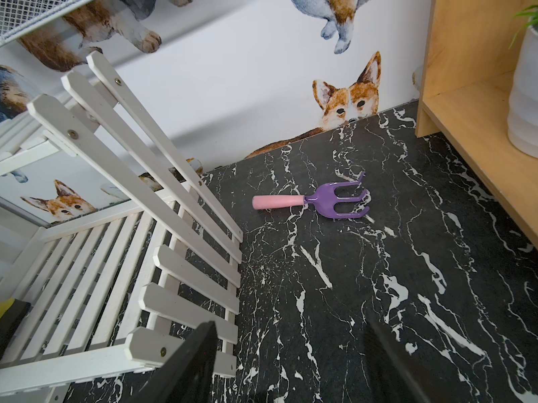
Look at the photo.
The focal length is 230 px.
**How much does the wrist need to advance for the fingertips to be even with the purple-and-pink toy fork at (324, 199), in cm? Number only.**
30

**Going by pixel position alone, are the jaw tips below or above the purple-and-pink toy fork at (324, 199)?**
below

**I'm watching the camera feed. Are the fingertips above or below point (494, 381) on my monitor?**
above

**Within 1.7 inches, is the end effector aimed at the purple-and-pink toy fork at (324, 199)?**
no

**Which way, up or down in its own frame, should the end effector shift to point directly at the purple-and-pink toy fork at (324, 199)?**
down

